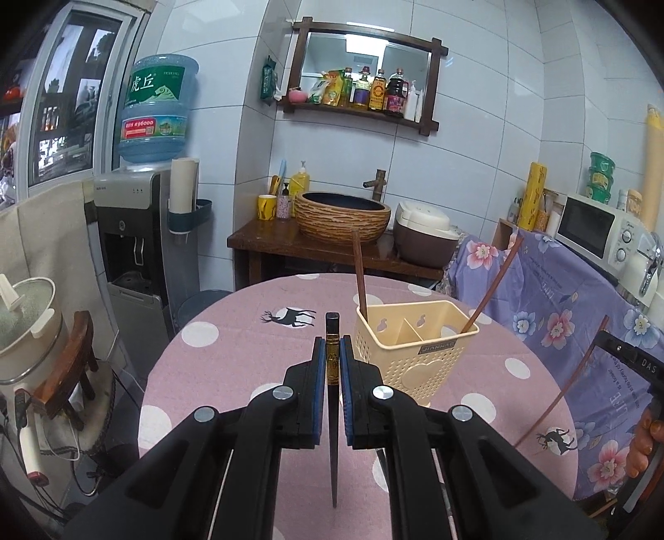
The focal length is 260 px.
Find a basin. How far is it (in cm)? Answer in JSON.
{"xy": [326, 216], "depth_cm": 83.9}
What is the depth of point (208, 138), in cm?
74.6
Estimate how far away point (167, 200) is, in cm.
64.2
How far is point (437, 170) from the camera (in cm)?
112.1
